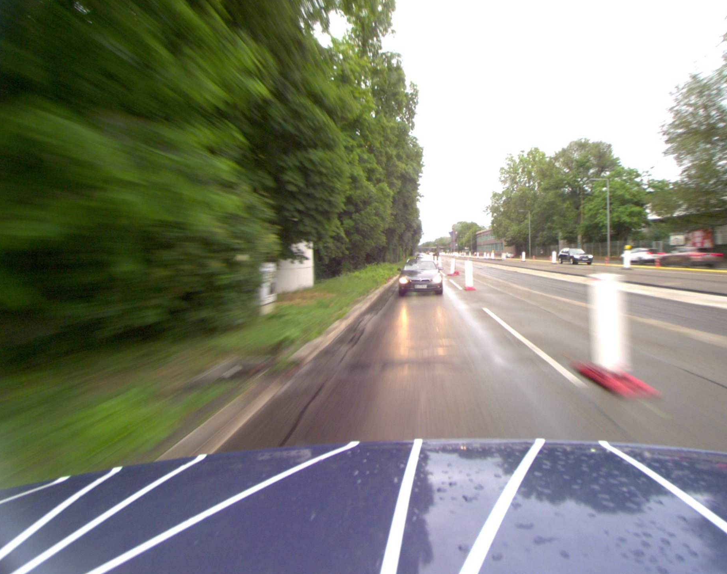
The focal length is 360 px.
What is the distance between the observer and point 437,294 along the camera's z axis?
48.6ft

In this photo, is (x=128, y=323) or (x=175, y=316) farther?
(x=175, y=316)

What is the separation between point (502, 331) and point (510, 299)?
19.7 ft

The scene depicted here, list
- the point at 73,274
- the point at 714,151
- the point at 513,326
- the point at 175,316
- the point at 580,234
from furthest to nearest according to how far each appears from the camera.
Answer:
the point at 580,234
the point at 714,151
the point at 513,326
the point at 175,316
the point at 73,274

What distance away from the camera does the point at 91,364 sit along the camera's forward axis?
6726 mm

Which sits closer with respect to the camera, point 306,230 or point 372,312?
point 372,312

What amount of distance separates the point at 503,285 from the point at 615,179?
42620 mm

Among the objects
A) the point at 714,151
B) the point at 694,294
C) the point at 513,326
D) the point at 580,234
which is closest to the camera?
the point at 513,326

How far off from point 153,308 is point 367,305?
21.8ft

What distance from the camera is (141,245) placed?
20.1 feet

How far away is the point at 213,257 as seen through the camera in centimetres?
661

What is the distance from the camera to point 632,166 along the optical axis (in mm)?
43589

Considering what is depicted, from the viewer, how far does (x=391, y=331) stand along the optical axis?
825 cm

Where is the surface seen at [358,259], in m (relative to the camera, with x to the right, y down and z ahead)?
(-0.17, -2.31, 30.15)

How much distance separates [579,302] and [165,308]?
38.4ft

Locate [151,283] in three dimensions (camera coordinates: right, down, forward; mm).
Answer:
(-2932, -82, 5674)

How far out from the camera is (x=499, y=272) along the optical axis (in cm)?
2946

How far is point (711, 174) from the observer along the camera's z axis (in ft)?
69.0

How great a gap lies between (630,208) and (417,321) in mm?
45233

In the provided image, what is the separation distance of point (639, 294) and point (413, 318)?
929 cm

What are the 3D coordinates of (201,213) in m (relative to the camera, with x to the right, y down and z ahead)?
(-1.88, -0.90, 4.61)

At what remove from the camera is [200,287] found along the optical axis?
669cm

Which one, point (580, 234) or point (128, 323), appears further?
point (580, 234)
